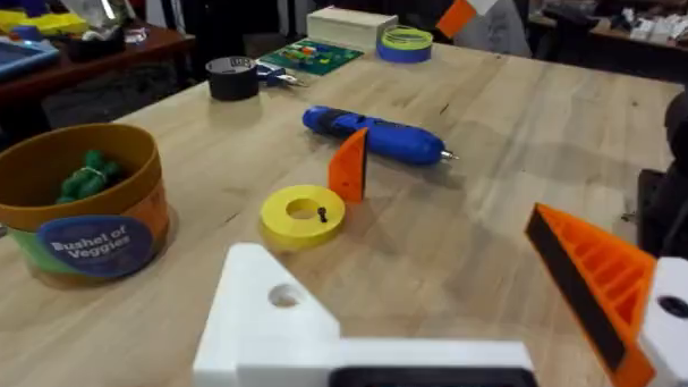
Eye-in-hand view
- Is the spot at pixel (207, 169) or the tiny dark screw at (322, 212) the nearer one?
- the tiny dark screw at (322, 212)
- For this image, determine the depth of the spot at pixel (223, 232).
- 43 centimeters
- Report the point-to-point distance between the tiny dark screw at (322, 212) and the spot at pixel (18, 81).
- 105 centimeters
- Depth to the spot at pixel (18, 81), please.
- 103 centimeters
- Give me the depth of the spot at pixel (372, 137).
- 54 centimeters
